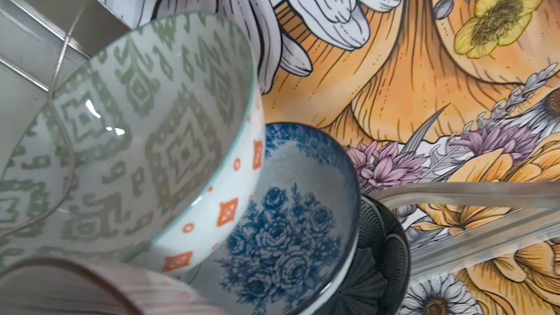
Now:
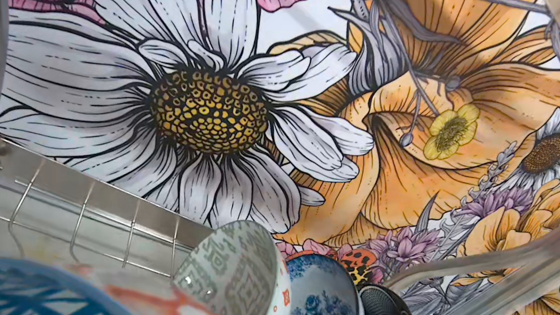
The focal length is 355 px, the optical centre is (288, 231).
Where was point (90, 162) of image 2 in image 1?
out of view
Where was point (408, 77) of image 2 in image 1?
out of view
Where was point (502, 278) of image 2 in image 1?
[461, 232]
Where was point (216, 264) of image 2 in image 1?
[135, 93]
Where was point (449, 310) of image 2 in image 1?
hidden
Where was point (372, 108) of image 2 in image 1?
out of view
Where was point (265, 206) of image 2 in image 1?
hidden
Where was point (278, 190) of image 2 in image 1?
[253, 30]
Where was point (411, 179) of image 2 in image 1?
[425, 75]
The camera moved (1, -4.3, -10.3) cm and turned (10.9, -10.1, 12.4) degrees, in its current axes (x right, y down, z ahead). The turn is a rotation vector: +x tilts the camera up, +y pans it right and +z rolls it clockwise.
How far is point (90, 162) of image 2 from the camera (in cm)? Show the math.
Same point in image 1: out of view, so can't triangulate
Estimated depth ≈ 34.0 cm
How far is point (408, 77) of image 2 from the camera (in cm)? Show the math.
Same point in image 1: out of view, so can't triangulate
Estimated depth ≈ 33.5 cm
